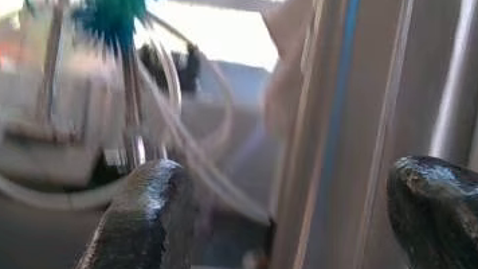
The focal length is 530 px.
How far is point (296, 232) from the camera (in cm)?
33.5
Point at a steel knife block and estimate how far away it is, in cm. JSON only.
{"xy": [398, 46], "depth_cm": 31.0}
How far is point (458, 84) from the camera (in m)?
0.309
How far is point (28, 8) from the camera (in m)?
0.606
